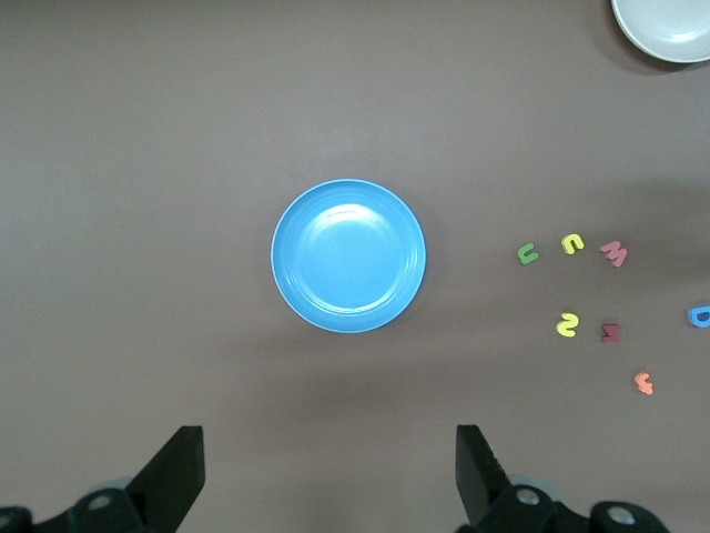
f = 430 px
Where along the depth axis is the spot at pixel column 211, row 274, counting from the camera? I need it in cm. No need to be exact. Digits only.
58

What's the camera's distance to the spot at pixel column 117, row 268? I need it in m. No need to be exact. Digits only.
0.58

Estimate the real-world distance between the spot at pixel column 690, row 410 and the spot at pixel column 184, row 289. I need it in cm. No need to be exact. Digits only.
72

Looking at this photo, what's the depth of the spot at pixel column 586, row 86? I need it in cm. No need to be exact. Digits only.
55

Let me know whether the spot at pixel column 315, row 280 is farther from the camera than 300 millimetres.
Yes

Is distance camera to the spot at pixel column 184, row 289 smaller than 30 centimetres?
No

